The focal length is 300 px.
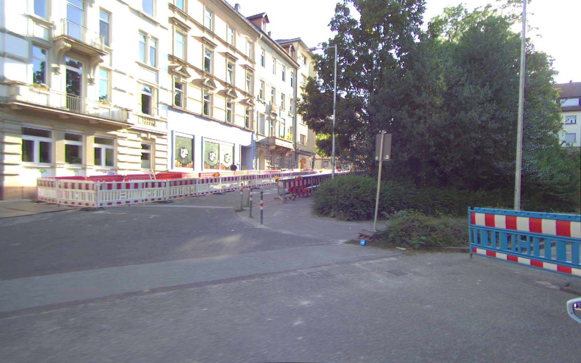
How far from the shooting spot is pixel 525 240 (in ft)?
27.8

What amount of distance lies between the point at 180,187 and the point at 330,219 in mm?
9078

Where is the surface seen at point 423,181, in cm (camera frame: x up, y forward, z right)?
(8, 1496, 656)

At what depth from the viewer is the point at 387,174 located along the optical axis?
1293cm

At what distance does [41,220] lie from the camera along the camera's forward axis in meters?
9.12

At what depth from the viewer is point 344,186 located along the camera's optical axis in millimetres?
11195

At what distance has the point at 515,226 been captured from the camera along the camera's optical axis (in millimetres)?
5636

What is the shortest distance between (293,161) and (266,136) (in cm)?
820

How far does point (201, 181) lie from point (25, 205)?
7.67 meters

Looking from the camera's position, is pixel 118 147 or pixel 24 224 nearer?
pixel 24 224

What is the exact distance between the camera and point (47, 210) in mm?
11025

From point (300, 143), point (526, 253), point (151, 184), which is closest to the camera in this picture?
point (526, 253)

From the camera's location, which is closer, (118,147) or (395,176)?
(395,176)

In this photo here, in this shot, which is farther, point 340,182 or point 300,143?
point 300,143

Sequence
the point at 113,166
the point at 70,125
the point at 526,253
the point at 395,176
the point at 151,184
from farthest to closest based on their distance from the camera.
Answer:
the point at 113,166 → the point at 70,125 → the point at 151,184 → the point at 395,176 → the point at 526,253

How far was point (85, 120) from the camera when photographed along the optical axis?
1672 cm

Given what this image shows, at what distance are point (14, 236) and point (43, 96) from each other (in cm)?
1136

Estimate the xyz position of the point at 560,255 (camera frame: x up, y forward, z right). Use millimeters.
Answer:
(-1574, 6779, 6093)

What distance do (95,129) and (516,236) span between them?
20.4m

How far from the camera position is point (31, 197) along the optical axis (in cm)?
1441

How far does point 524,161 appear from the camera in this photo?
596 inches

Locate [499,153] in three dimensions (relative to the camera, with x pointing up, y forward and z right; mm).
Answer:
(1554, 15991, 11087)

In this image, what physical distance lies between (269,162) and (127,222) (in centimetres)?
2875
